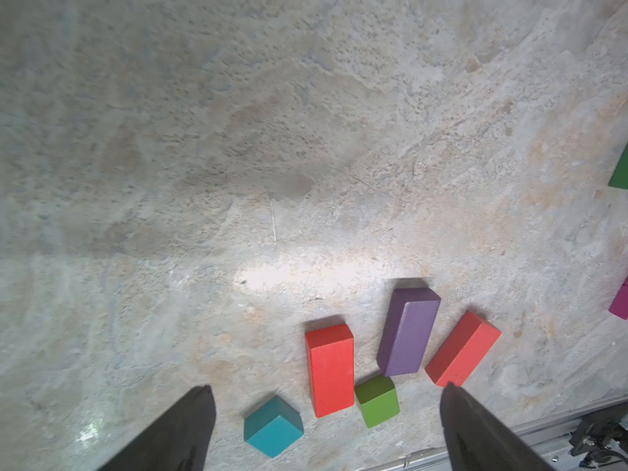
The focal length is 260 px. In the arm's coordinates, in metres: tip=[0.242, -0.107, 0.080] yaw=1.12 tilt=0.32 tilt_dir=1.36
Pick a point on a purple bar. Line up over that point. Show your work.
Purple bar: at (408, 331)
Going straight down, the gripper lands at: (294, 293)
Error right in the image ≈ 0.071 m
Error up in the image ≈ -0.032 m
Image right, in the arm's axes = (cos(yaw), sin(yaw)) = (cos(1.12), sin(1.12)) = (0.436, 0.900)
Image up, in the arm's axes = (-sin(yaw), cos(yaw)) = (-0.900, 0.436)
Move = error right × image right + error up × image up = 0.071 × (0.436, 0.900) + (-0.032) × (-0.900, 0.436) = (0.060, 0.050) m
Target = tip + move = (0.242, -0.107) + (0.060, 0.050) = (0.302, -0.057) m
Distance to move = √(0.060² + 0.050²) = 0.078 m
Lined up already (within 0.02 m)? 0.078 ≥ 0.02, so no
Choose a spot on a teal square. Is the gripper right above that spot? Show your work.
Teal square: at (273, 426)
Going straight down, the gripper lands at: (294, 293)
Error right in the image ≈ -0.021 m
Error up in the image ≈ -0.085 m
Image right, in the arm's axes = (cos(yaw), sin(yaw)) = (cos(1.12), sin(1.12)) = (0.436, 0.900)
Image up, in the arm's axes = (-sin(yaw), cos(yaw)) = (-0.900, 0.436)
Move = error right × image right + error up × image up = -0.021 × (0.436, 0.900) + (-0.085) × (-0.900, 0.436) = (0.067, -0.056) m
Target = tip + move = (0.242, -0.107) + (0.067, -0.056) = (0.309, -0.163) m
Distance to move = √(0.067² + (-0.056)²) = 0.087 m
Lined up (within 0.02 m)? 0.087 ≥ 0.02, so no
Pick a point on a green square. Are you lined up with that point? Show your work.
Green square: at (377, 401)
Going straight down, the gripper lands at: (294, 293)
Error right in the image ≈ 0.054 m
Error up in the image ≈ -0.091 m
Image right, in the arm's axes = (cos(yaw), sin(yaw)) = (cos(1.12), sin(1.12)) = (0.436, 0.900)
Image up, in the arm's axes = (-sin(yaw), cos(yaw)) = (-0.900, 0.436)
Move = error right × image right + error up × image up = 0.054 × (0.436, 0.900) + (-0.091) × (-0.900, 0.436) = (0.105, 0.009) m
Target = tip + move = (0.242, -0.107) + (0.105, 0.009) = (0.347, -0.098) m
Distance to move = √(0.105² + 0.009²) = 0.105 m
Lined up (within 0.02 m)? 0.105 ≥ 0.02, so no
